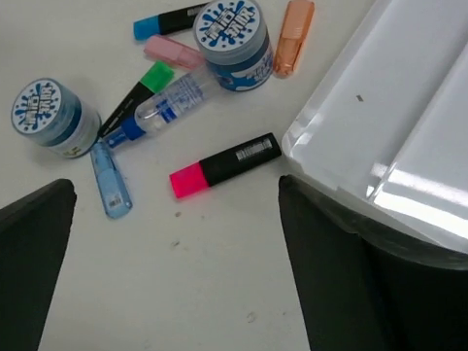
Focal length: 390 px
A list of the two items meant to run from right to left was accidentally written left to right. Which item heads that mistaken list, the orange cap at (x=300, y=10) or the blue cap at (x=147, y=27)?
the blue cap
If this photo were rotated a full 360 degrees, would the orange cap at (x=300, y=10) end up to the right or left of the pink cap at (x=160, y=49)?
right
